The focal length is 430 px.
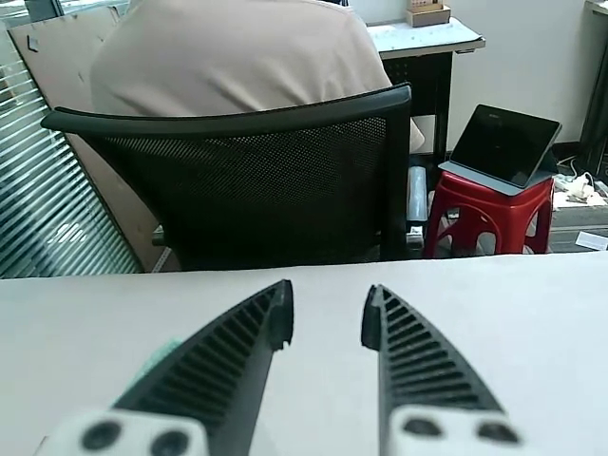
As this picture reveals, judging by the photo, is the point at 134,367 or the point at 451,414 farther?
the point at 134,367

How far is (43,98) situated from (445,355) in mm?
1194

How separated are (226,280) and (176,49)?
0.28 m

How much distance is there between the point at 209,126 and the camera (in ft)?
1.66

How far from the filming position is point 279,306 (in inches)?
4.84

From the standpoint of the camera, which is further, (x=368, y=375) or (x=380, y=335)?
(x=368, y=375)

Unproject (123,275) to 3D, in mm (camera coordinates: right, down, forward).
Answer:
(-199, 50, 452)

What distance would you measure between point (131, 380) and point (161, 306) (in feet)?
0.26

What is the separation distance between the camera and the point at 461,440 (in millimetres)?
74

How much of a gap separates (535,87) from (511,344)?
204.7 cm

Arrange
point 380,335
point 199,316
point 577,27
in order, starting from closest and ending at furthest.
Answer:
point 380,335 < point 199,316 < point 577,27

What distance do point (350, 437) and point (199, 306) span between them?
0.614 feet

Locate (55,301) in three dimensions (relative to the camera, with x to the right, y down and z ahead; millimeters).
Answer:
(-259, 74, 432)

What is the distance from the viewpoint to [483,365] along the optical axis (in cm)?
33.2

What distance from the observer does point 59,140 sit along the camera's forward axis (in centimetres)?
105.1

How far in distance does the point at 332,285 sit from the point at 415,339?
305mm

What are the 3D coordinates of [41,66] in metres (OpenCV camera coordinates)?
(-0.637, -0.378, 1.002)

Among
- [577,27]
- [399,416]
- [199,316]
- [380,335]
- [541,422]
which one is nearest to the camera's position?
[399,416]

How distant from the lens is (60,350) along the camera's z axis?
15.05 inches

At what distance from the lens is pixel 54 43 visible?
1.04m

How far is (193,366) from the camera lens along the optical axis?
0.09m

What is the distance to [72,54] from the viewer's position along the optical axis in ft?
3.60

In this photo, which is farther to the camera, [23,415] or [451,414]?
[23,415]
